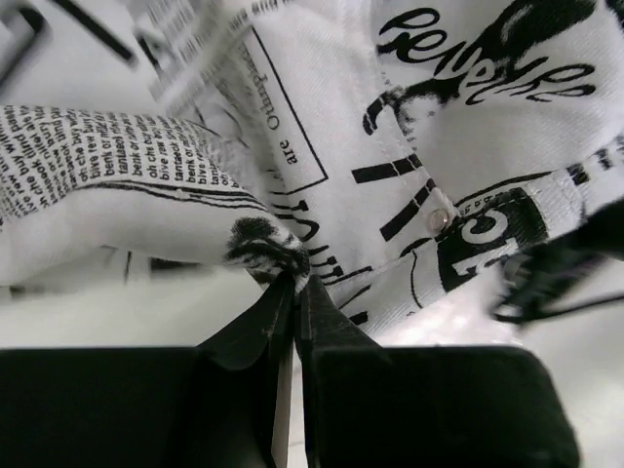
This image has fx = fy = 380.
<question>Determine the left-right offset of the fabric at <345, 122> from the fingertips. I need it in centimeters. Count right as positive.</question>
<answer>2.0</answer>
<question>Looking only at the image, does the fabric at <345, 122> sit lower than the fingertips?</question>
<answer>no</answer>
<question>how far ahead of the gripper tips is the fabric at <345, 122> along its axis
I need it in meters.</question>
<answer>0.066</answer>
